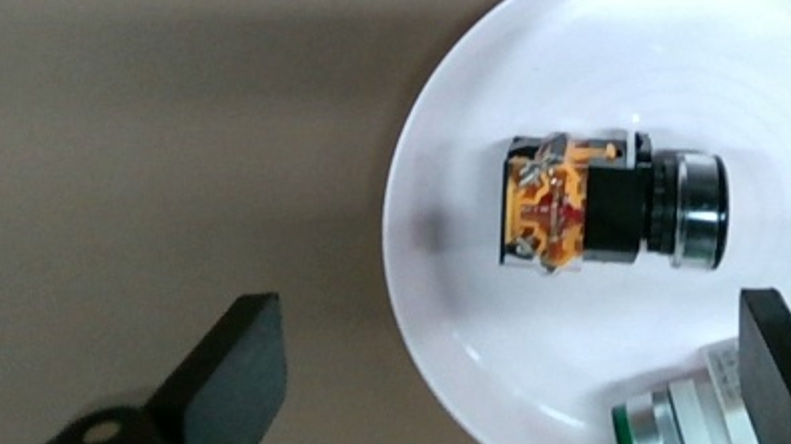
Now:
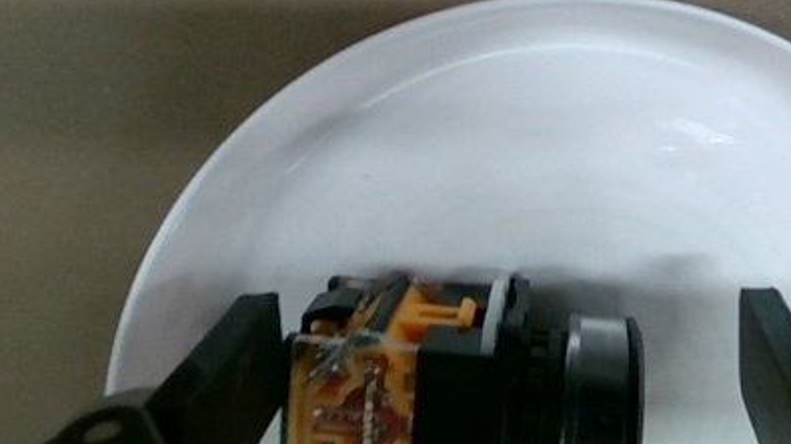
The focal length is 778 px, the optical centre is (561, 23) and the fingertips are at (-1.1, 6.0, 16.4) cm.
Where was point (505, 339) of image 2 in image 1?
[640, 162]
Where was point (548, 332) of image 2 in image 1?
[664, 163]
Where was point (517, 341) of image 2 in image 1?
[646, 167]
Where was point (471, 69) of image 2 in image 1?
out of view
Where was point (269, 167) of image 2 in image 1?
[472, 67]
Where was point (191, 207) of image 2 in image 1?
[427, 95]
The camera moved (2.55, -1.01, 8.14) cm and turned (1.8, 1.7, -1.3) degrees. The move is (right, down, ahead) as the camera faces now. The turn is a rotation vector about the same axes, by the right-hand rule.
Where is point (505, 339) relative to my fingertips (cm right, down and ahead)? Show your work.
Match in image 1: (640, 162)
Lens distortion: small
Corrected for the turn = (640, 162) rotated by (-1.8, -1.7, 1.3) degrees = (614, 188)
Shift in y = 188 − 339 = -151 px
Pixels from centre = 188 − 23 = 165 px
Depth = (focal length × move down − pixels from centre × move ahead) ÷ shift = (778 × (-1.01) − 165 × 8.14) ÷ (-151) = (-785.78 − 1343.1) ÷ (-151) = -2128.88 ÷ (-151) = 14.1 cm
Right of the camera = (x − centre x) × depth ÷ focal length = (505 − 561) × 14.1 ÷ 778 = -1.0 cm
Down from the camera = (y − centre y) × depth ÷ focal length = (339 − 23) × 14.1 ÷ 778 = 5.7 cm
Offset = (right, down, depth) − fingertips = (-1.0, 5.7, 14.1) − (-1.1, 6.0, 16.4) = (0.1, -0.3, -2.3) cm
Between the fingers? yes
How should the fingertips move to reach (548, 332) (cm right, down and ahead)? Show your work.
Match in image 1: (664, 163)
Lens distortion: small
Corrected for the turn = (664, 163) rotated by (-1.8, -1.7, 1.3) degrees = (638, 190)
Shift in y = 190 − 332 = -142 px
Pixels from centre = 190 − 23 = 167 px
Depth = (focal length × move down − pixels from centre × move ahead) ÷ shift = (778 × (-1.01) − 167 × 8.14) ÷ (-142) = (-785.78 − 1359.38) ÷ (-142) = -2145.16 ÷ (-142) = 15.1 cm
Right of the camera = (x − centre x) × depth ÷ focal length = (548 − 561) × 15.1 ÷ 778 = -0.3 cm
Down from the camera = (y − centre y) × depth ÷ focal length = (332 − 23) × 15.1 ÷ 778 = 6.0 cm
Offset = (right, down, depth) − fingertips = (-0.3, 6.0, 15.1) − (-1.1, 6.0, 16.4) = (0.8, 0.0, -1.3) cm
Between the fingers? yes
